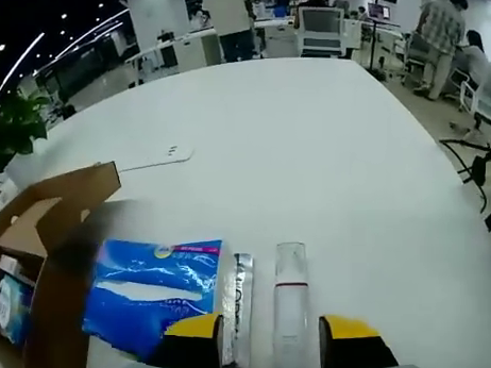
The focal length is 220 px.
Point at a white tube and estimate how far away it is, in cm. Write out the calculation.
Position in the image: (289, 313)
Edge pixels: (273, 313), (309, 314)
Size in the image = sqrt((309 - 273)^2 + (314 - 313)^2) = 36 px
True size ≈ 2.9 cm
Depth = focal length * true size / size in the image = 220 * 2.9 / 36 = 17.7 cm
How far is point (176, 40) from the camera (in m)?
2.152
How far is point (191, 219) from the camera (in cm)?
27.0
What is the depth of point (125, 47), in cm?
341.7
